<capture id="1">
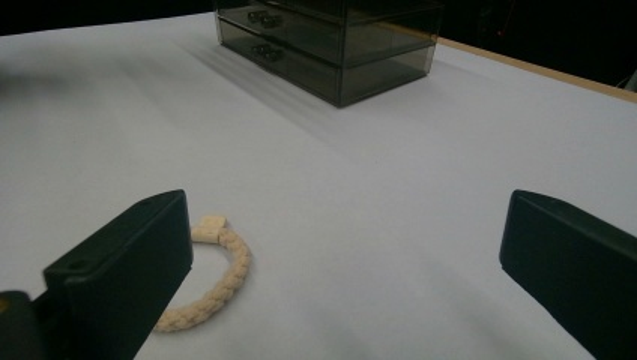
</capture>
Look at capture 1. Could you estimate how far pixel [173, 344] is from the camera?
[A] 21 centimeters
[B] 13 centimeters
B
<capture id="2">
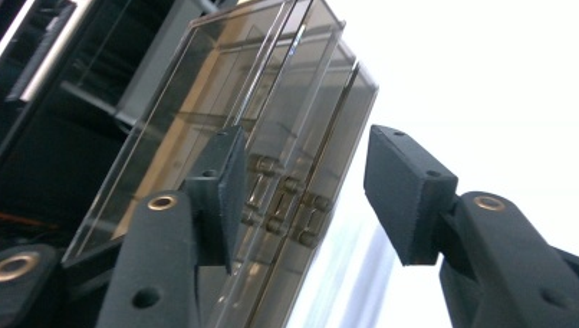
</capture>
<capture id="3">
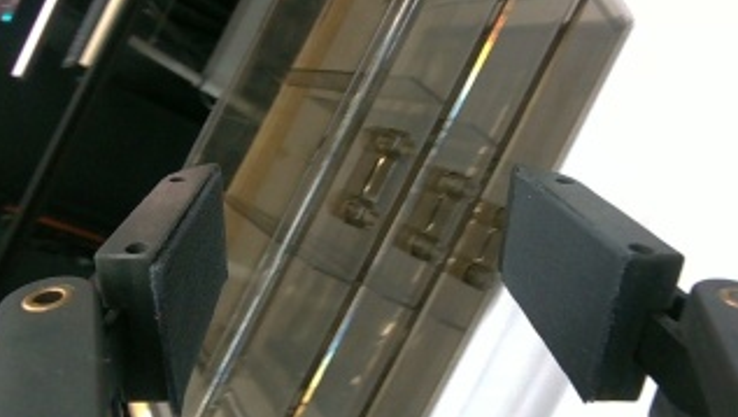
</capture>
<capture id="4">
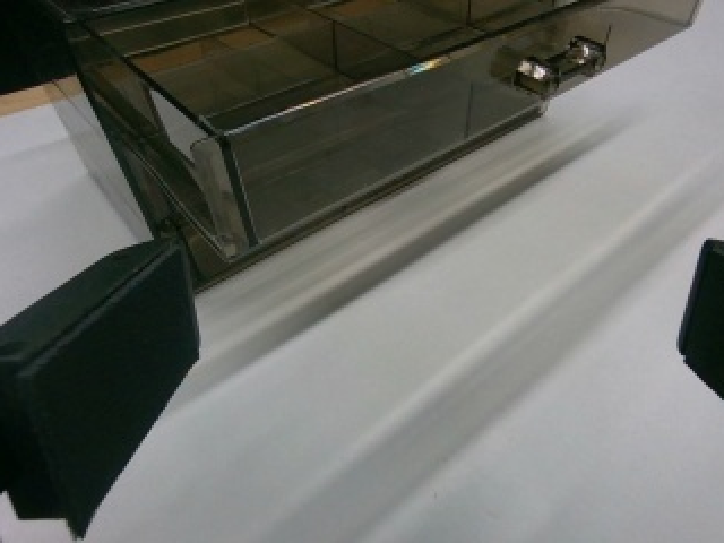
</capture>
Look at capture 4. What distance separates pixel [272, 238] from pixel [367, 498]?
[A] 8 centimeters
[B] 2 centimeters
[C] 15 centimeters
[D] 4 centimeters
A
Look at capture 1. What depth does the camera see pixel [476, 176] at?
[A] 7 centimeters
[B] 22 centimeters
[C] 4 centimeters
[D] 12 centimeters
B
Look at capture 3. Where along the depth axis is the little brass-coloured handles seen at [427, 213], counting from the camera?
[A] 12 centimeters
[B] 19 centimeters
B
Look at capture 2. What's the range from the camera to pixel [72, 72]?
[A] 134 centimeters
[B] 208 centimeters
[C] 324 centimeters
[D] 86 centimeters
A
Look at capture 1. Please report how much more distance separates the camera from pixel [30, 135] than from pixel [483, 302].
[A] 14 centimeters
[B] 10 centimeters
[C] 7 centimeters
B
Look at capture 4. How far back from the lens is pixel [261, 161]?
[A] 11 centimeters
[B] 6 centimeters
A
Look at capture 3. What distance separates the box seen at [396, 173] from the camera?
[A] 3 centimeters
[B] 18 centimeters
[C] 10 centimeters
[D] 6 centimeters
B
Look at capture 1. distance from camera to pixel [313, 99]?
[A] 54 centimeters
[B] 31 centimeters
B
